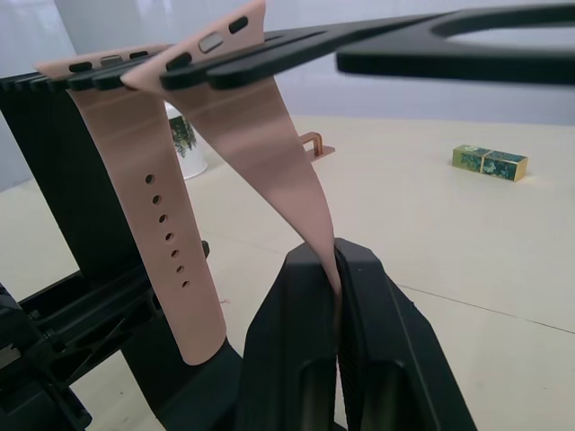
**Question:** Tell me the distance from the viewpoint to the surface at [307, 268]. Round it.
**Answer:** Looks like 0.07 m.

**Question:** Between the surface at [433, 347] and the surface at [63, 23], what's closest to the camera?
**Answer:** That's the surface at [433, 347].

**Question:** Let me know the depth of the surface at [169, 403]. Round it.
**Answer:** Roughly 0.15 m from the viewpoint.

